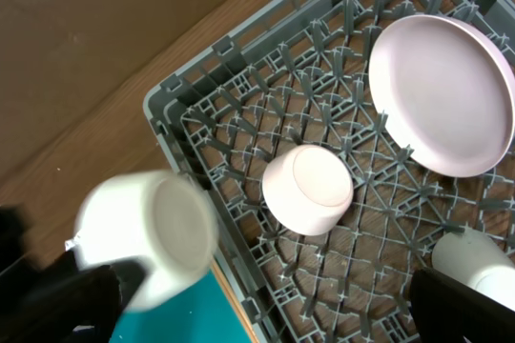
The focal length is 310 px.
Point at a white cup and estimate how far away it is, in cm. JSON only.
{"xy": [307, 184], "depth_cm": 36.5}
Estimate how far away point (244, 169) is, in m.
0.50
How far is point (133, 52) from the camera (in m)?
0.56
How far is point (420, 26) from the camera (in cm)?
30.6
